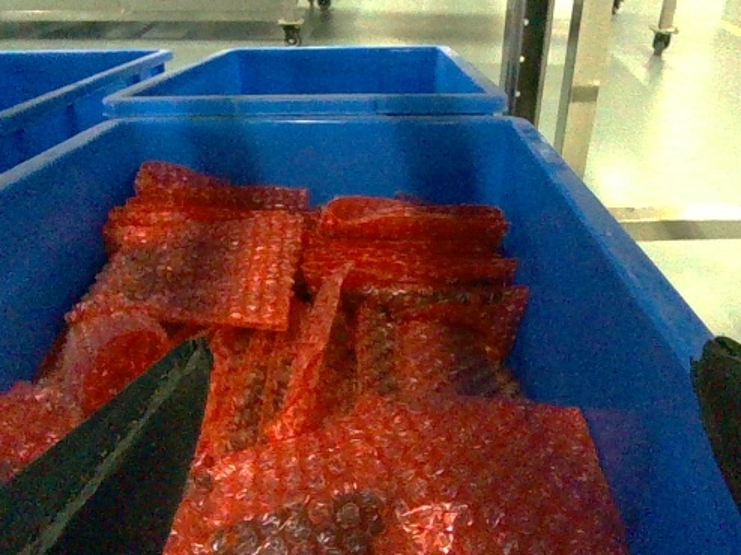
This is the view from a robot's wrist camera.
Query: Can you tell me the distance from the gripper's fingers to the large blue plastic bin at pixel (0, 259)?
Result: 32.9 cm
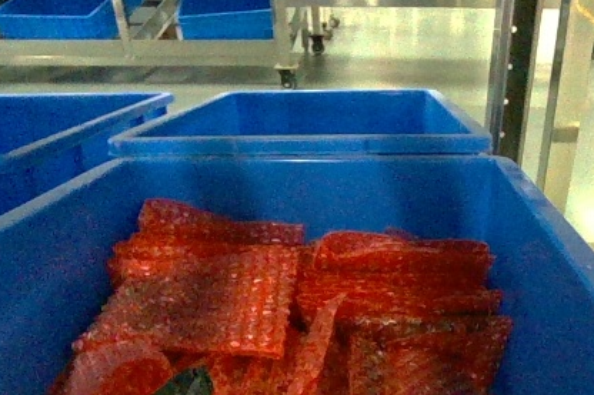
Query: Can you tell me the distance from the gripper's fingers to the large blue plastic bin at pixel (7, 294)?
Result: 32.7 cm
